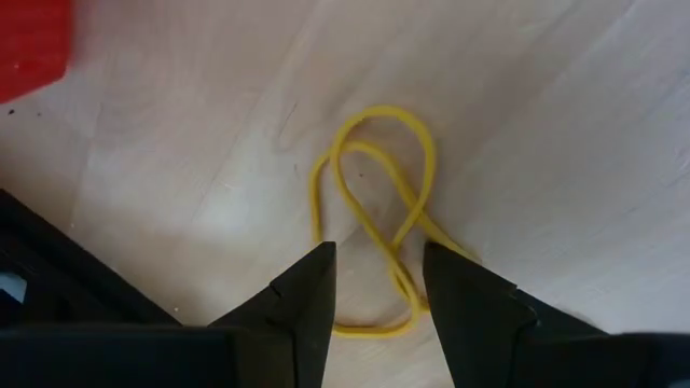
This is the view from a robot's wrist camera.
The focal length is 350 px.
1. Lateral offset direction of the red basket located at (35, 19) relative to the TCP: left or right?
left
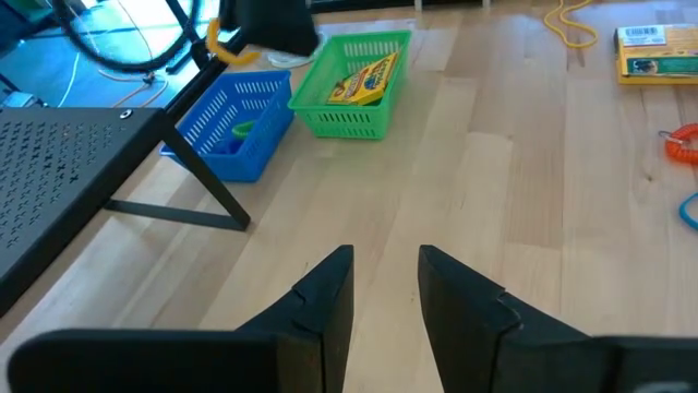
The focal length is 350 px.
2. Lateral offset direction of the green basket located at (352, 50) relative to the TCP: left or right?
left
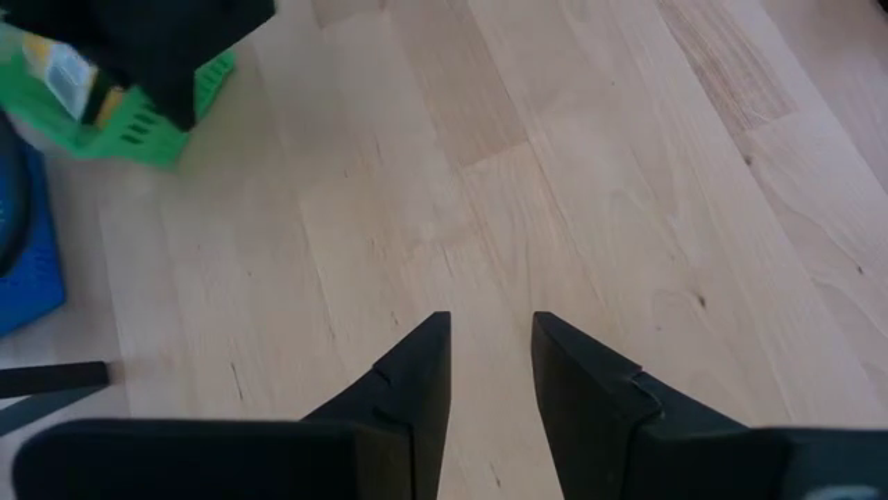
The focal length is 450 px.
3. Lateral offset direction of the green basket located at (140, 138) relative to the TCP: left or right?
left
